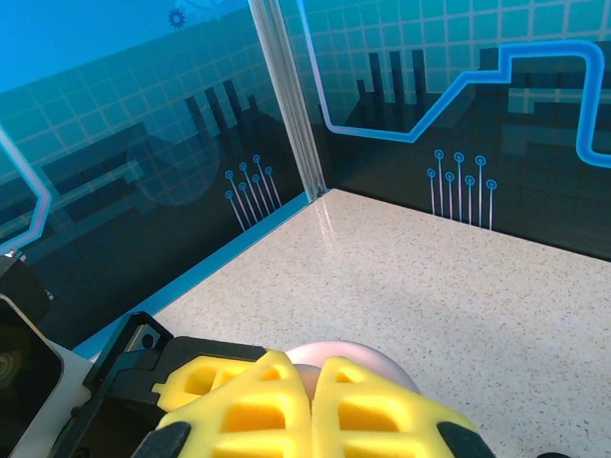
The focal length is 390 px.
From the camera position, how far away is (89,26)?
599 mm

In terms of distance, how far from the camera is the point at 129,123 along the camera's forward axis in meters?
0.673

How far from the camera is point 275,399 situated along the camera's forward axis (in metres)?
0.071

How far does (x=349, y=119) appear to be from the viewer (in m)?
0.787

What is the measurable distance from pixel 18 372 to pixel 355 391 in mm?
95

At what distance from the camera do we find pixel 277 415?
7.1 centimetres

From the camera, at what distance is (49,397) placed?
11.7 cm

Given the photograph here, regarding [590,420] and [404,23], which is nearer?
[590,420]

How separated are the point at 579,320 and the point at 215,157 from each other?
2.171ft

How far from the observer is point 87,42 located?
0.603m

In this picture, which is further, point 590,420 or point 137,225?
point 137,225

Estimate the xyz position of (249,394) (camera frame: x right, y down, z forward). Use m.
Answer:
(-0.010, 0.031, 0.072)

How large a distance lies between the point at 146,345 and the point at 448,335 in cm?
44.2

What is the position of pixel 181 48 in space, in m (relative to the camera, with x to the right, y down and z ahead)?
(-0.219, -0.321, 0.696)

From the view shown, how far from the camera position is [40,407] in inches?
4.52

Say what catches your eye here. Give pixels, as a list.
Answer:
- case lid (358, 356)

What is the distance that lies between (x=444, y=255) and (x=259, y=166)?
1.439 feet

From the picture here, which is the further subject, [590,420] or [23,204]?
[23,204]
